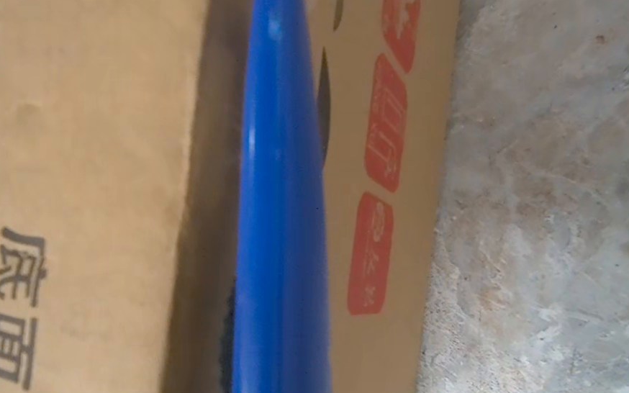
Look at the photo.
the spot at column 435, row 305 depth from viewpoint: 23 cm
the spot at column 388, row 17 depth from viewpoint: 15 cm
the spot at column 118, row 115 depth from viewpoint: 8 cm
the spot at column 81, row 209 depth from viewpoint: 8 cm
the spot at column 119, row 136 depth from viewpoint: 8 cm
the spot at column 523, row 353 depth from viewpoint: 22 cm
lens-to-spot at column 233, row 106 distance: 8 cm
